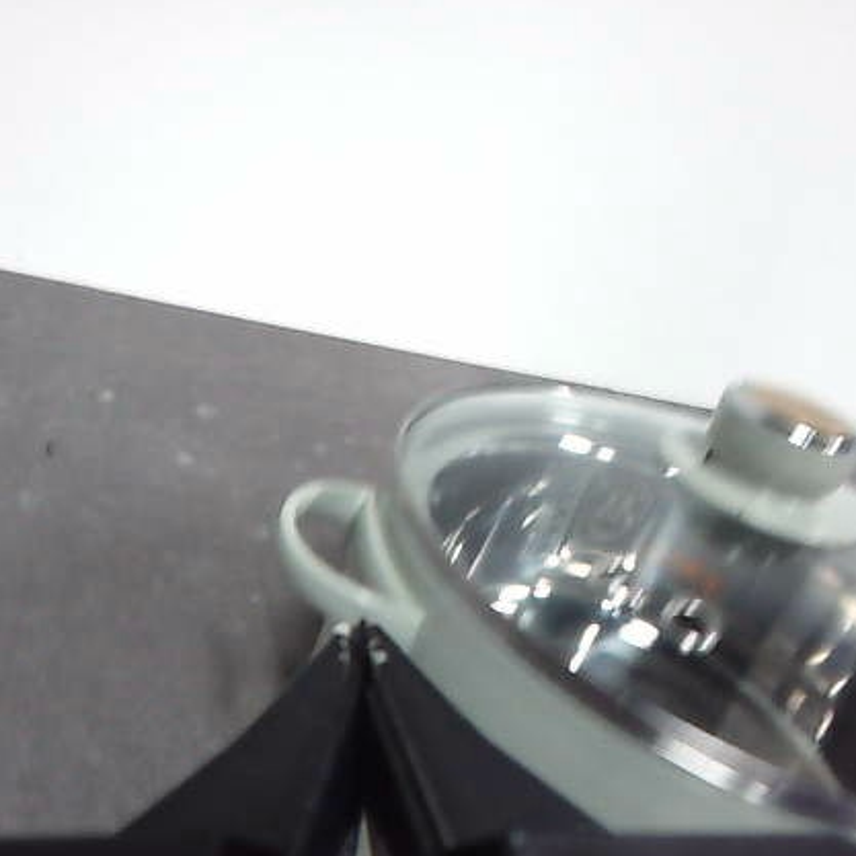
Please say if the lid is on the left or right of the tool.
right

How far in front of the tool tip does the lid sit along the gripper's axis, ignoring sideways offset?
21.9cm

Before grasping, in my camera's picture, do I need to go up or down to point straight at the lid?
down

